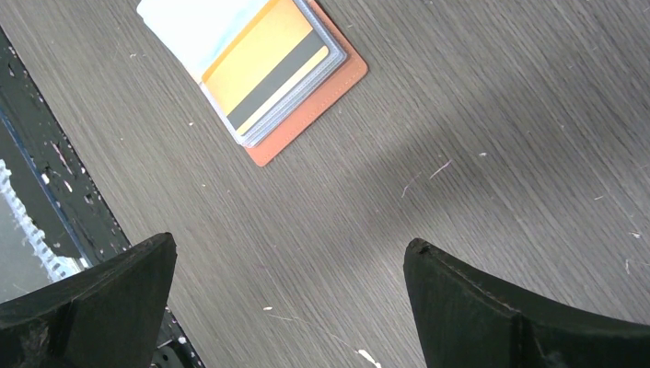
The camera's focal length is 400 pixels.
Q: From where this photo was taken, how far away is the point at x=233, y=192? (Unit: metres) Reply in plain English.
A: The point at x=233, y=192 sits 0.305 m from the camera.
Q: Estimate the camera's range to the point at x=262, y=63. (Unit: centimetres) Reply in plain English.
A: The distance between the lens and the point at x=262, y=63 is 26.3 cm.
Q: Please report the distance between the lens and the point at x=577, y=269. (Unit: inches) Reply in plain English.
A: The range from the camera to the point at x=577, y=269 is 9.1 in.
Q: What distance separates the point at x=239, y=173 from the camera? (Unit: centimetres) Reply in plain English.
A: Along the camera's viewing axis, the point at x=239, y=173 is 30.0 cm out.
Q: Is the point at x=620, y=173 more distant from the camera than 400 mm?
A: Nope
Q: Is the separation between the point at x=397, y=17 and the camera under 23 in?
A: Yep
